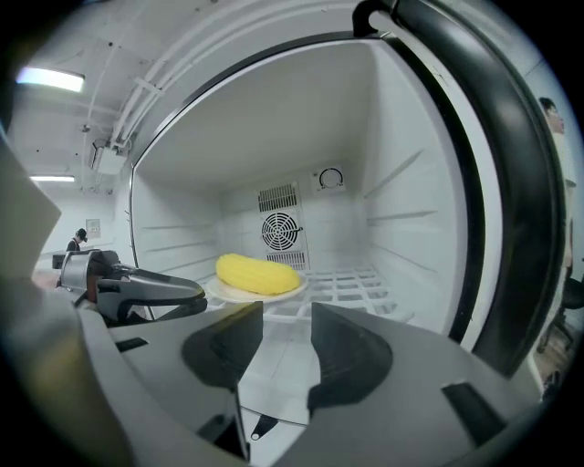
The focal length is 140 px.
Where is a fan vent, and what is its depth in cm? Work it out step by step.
Location: (283, 197)
Edges: (259, 202), (296, 193)
Size in pixels = sqrt((296 - 259)^2 + (202 - 193)^2) = 38 px
Actual size: about 8.3 cm
Depth = focal length * actual size / size in pixels = 140 * 8.3 / 38 = 30.6 cm
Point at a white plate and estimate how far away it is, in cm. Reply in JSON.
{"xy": [215, 285], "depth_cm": 18.5}
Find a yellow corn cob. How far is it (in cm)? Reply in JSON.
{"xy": [266, 277], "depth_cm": 15.6}
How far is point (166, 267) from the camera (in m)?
0.20
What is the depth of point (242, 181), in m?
0.30
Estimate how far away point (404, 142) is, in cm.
7.4
